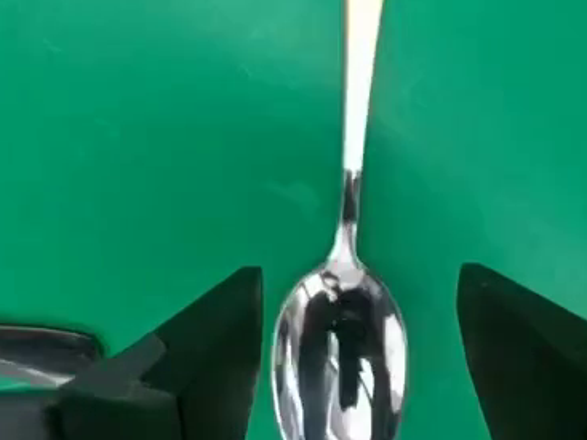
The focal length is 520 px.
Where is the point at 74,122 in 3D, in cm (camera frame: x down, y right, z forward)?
(-2.5, -5.5, 13.2)

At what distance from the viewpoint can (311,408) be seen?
0.13 metres

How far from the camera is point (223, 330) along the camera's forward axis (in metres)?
0.07

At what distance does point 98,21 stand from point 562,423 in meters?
0.13

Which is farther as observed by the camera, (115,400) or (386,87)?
(386,87)

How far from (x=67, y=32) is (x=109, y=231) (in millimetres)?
51

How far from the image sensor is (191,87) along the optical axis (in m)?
0.13

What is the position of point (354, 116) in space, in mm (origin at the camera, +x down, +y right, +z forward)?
(-27, 16, 134)

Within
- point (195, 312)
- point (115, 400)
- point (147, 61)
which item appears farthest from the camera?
point (147, 61)

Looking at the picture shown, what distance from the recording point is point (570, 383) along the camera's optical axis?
0.218 feet

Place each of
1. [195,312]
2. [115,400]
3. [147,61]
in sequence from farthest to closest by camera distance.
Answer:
1. [147,61]
2. [195,312]
3. [115,400]

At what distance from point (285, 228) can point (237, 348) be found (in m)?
0.06

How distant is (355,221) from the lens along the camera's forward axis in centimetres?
13.9

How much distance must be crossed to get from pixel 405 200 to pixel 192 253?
0.192 ft

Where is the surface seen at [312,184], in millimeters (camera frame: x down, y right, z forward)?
(-9, 5, 138)

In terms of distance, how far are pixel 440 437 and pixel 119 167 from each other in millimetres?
119

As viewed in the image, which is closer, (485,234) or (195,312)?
(195,312)

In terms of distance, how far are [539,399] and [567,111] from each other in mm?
92

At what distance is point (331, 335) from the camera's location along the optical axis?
0.13m

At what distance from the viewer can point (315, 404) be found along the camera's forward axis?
132 millimetres

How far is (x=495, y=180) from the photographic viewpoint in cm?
13.9

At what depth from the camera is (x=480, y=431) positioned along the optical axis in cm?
15.4

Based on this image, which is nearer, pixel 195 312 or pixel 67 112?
pixel 195 312
